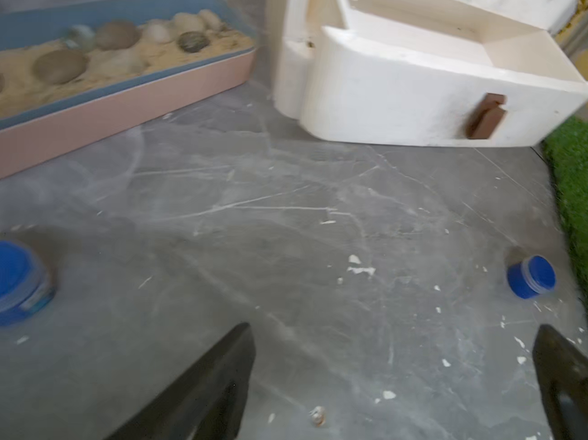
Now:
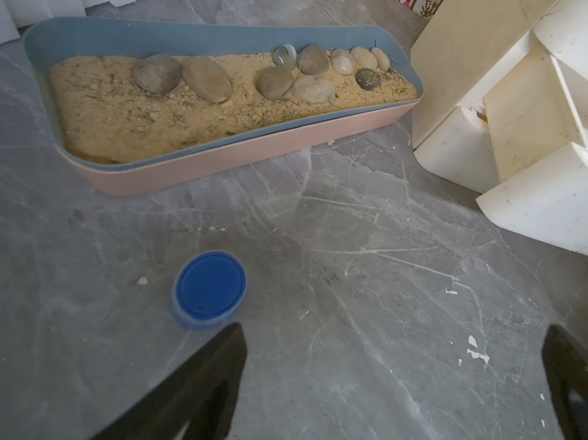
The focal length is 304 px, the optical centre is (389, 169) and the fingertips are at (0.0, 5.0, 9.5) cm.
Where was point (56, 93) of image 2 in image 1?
out of view
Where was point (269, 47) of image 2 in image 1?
[55, 33]
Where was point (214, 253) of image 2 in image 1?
out of view
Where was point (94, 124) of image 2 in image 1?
out of view
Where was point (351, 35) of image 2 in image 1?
[162, 1]
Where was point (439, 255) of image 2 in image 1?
[311, 193]
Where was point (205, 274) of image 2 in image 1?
out of view
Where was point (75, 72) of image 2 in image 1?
out of view
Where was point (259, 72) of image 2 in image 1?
[37, 59]
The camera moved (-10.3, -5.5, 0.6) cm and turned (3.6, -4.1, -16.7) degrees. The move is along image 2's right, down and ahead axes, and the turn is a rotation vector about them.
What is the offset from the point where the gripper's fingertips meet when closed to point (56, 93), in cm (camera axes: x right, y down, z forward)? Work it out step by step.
Match in image 1: out of view, so can't triangulate
Depth ≈ 15.8 cm
Right of the camera ≈ -17.4 cm
Down from the camera ≈ -3.7 cm
From the fingertips = (right, down, depth) − fingertips = (-17.4, -3.7, 15.8) − (0.0, 5.0, 9.5) = (-17.4, -8.7, 6.3) cm
Between the fingers? no
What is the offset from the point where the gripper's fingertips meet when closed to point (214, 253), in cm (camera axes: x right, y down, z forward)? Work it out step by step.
Match in image 1: out of view, so can't triangulate
Depth ≈ 16.0 cm
Right of the camera ≈ -9.3 cm
Down from the camera ≈ 4.2 cm
From the fingertips = (right, down, depth) − fingertips = (-9.3, 4.2, 16.0) − (0.0, 5.0, 9.5) = (-9.3, -0.8, 6.5) cm
Between the fingers? no
